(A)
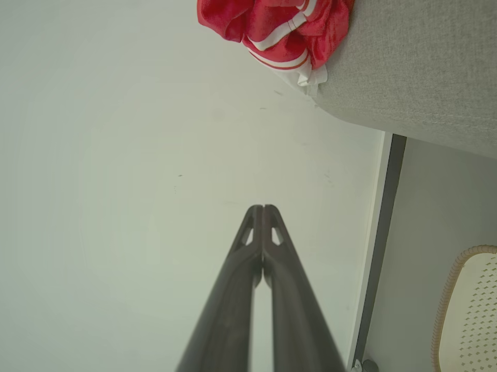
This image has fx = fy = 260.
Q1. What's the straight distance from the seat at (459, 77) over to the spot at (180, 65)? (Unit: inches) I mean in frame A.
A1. Approximately 21.3 in.

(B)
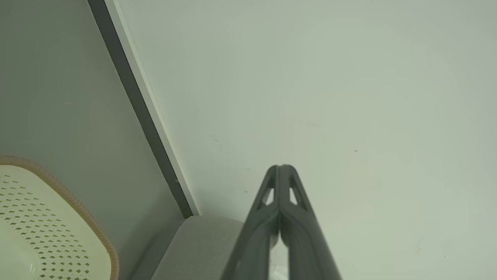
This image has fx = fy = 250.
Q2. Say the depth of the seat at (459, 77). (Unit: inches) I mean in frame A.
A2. 5.4 in.

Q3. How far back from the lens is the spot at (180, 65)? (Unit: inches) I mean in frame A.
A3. I'd say 22.4 in.

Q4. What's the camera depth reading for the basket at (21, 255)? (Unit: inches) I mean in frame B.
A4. Approximately 16.4 in.

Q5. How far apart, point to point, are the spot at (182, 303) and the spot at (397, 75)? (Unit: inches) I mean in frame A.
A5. 32.6 in or so.

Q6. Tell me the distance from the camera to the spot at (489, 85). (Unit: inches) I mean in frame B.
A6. It's about 16.6 in away.

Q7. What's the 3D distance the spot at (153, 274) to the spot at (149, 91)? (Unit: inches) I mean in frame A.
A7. About 19.7 in apart.

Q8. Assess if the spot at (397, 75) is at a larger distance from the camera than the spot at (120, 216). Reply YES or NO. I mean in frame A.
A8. NO

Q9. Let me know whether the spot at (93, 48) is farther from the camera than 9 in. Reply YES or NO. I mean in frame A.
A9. YES

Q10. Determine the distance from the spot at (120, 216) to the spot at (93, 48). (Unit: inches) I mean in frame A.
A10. They're about 15.1 in apart.

